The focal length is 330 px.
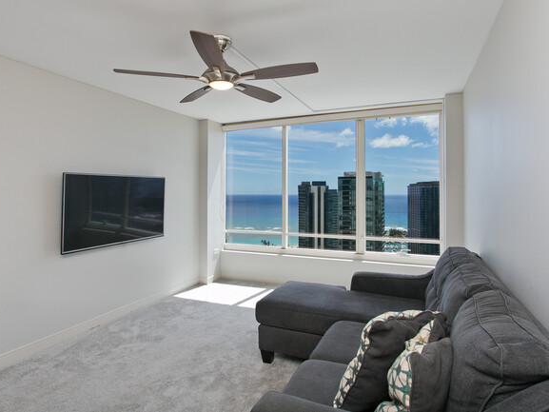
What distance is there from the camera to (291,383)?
5.17ft

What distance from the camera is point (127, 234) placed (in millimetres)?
3829

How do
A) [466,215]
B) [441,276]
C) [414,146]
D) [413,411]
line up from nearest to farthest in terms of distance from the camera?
[413,411]
[441,276]
[466,215]
[414,146]

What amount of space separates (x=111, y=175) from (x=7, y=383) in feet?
6.56

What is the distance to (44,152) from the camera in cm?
303

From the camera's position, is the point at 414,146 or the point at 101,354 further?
the point at 414,146

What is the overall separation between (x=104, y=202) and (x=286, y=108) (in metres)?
2.51

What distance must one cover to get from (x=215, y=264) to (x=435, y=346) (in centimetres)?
440

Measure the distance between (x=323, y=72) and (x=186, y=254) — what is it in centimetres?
320

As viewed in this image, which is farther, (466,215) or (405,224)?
(405,224)

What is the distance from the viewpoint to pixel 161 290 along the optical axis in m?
4.41

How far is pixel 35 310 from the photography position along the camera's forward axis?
9.76ft

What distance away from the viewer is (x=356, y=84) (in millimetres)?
3385

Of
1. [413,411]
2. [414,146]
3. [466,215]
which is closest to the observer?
[413,411]

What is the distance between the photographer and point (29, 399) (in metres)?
2.26

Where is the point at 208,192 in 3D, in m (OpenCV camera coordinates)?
(-1.02, -0.21, 5.10)

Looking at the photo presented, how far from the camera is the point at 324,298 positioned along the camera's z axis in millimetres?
2675

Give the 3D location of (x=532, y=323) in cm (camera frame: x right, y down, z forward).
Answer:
(95, 43, 119)

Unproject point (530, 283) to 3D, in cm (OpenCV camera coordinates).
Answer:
(121, 36, 153)

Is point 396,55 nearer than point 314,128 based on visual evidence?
Yes

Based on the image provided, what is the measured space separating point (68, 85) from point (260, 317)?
2.85m

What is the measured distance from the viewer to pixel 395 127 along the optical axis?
4470 millimetres

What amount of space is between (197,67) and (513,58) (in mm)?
2347
